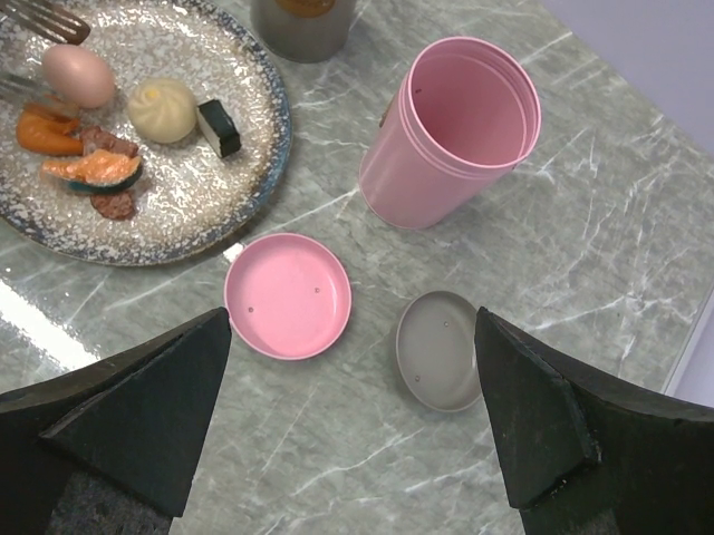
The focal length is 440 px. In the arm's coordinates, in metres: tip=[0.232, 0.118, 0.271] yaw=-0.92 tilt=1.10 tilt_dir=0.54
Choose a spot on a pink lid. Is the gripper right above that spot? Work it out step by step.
Pink lid: at (288, 292)
Where the gripper would land: (300, 344)
Error right in the image ~ -0.013 m
Error up in the image ~ 0.047 m
Image right, in the arm's axes = (cos(yaw), sin(yaw)) = (cos(-0.92), sin(-0.92)) = (0.606, -0.796)
Image up, in the arm's axes = (-sin(yaw), cos(yaw)) = (0.796, 0.606)
Move = error right * image right + error up * image up = -0.013 * (0.606, -0.796) + 0.047 * (0.796, 0.606) = (0.030, 0.039) m
Goal = tip + move = (0.232, 0.118) + (0.030, 0.039) = (0.262, 0.157) m
Distance to move = sqrt(0.030**2 + 0.039**2) = 0.049 m
Lined up (within 0.02 m)? 0.049 >= 0.02, so no
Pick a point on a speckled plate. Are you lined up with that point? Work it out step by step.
Speckled plate: at (194, 197)
Where the gripper would land: (300, 344)
Error right in the image ~ -0.101 m
Error up in the image ~ 0.130 m
Image right, in the arm's axes = (cos(yaw), sin(yaw)) = (cos(-0.92), sin(-0.92)) = (0.606, -0.796)
Image up, in the arm's axes = (-sin(yaw), cos(yaw)) = (0.796, 0.606)
Move = error right * image right + error up * image up = -0.101 * (0.606, -0.796) + 0.130 * (0.796, 0.606) = (0.042, 0.159) m
Goal = tip + move = (0.232, 0.118) + (0.042, 0.159) = (0.274, 0.277) m
Distance to move = sqrt(0.042**2 + 0.159**2) = 0.164 m
Lined up (within 0.02 m)? 0.164 >= 0.02, so no
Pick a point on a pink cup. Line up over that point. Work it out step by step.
Pink cup: at (462, 123)
Where the gripper would land: (300, 344)
Error right in the image ~ 0.140 m
Error up in the image ~ 0.207 m
Image right, in the arm's axes = (cos(yaw), sin(yaw)) = (cos(-0.92), sin(-0.92)) = (0.606, -0.796)
Image up, in the arm's axes = (-sin(yaw), cos(yaw)) = (0.796, 0.606)
Move = error right * image right + error up * image up = 0.140 * (0.606, -0.796) + 0.207 * (0.796, 0.606) = (0.250, 0.014) m
Goal = tip + move = (0.232, 0.118) + (0.250, 0.014) = (0.482, 0.132) m
Distance to move = sqrt(0.250**2 + 0.014**2) = 0.250 m
Already lined up (within 0.02 m)? 0.250 >= 0.02, so no
